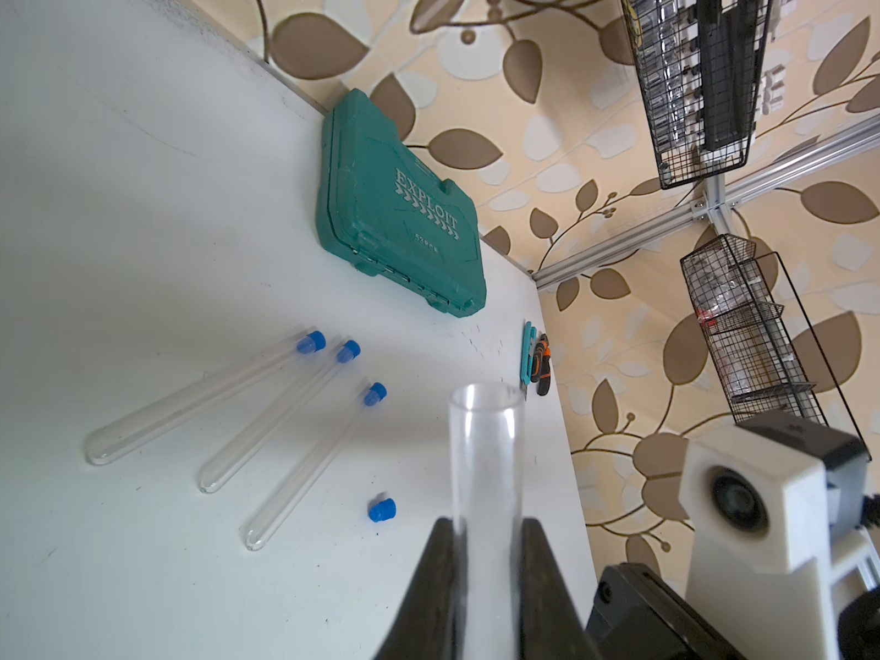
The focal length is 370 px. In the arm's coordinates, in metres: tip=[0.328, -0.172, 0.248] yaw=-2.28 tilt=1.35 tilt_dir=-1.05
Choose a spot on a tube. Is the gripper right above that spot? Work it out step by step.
Tube: pixel (491, 626)
Where the gripper would land: (121, 599)
Offset right in the picture ≈ -0.011 m, after correcting for the viewing angle (in raw pixels, the point is right of the landing spot)
Offset up in the picture ≈ -0.018 m
Picture right, in the arm's axes = (cos(yaw), sin(yaw)) = (cos(-2.28), sin(-2.28)) = (-0.651, -0.759)
Picture up, in the arm's axes = (-sin(yaw), cos(yaw)) = (0.759, -0.651)
Move = offset right × picture right + offset up × picture up = -0.011 × (-0.651, -0.759) + (-0.018) × (0.759, -0.651) = (-0.007, 0.020) m
Goal = tip + move = (0.328, -0.172) + (-0.007, 0.020) = (0.321, -0.152) m
Length of the move = √((-0.007)² + 0.020²) = 0.021 m
Lined up (within 0.02 m)? 0.021 ≥ 0.02, so no
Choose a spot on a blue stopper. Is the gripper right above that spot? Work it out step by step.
Blue stopper: pixel (311, 342)
Where the gripper would land: (121, 599)
Offset right in the picture ≈ 0.037 m
Offset up in the picture ≈ 0.174 m
Picture right, in the arm's axes = (cos(yaw), sin(yaw)) = (cos(-2.28), sin(-2.28)) = (-0.651, -0.759)
Picture up, in the arm's axes = (-sin(yaw), cos(yaw)) = (0.759, -0.651)
Move = offset right × picture right + offset up × picture up = 0.037 × (-0.651, -0.759) + 0.174 × (0.759, -0.651) = (0.108, -0.141) m
Goal = tip + move = (0.328, -0.172) + (0.108, -0.141) = (0.436, -0.313) m
Length of the move = √(0.108² + (-0.141)²) = 0.178 m
Lined up (within 0.02 m)? 0.178 ≥ 0.02, so no
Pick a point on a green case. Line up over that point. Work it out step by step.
Green case: pixel (396, 218)
Where the gripper would land: (121, 599)
Offset right in the picture ≈ 0.054 m
Offset up in the picture ≈ 0.324 m
Picture right, in the arm's axes = (cos(yaw), sin(yaw)) = (cos(-2.28), sin(-2.28)) = (-0.651, -0.759)
Picture up, in the arm's axes = (-sin(yaw), cos(yaw)) = (0.759, -0.651)
Move = offset right × picture right + offset up × picture up = 0.054 × (-0.651, -0.759) + 0.324 × (0.759, -0.651) = (0.211, -0.252) m
Goal = tip + move = (0.328, -0.172) + (0.211, -0.252) = (0.539, -0.424) m
Length of the move = √(0.211² + (-0.252)²) = 0.329 m
Lined up before moving (within 0.02 m)? 0.329 ≥ 0.02, so no
